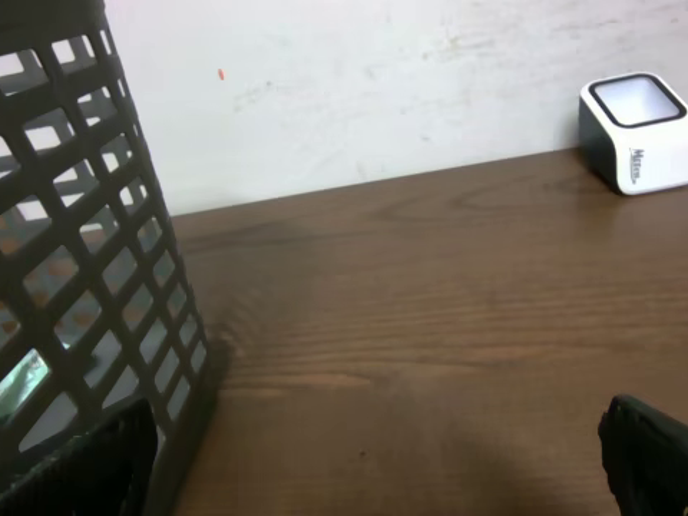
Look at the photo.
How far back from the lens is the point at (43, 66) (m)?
0.187
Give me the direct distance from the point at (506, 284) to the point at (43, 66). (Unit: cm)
32.8
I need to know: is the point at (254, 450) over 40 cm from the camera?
no
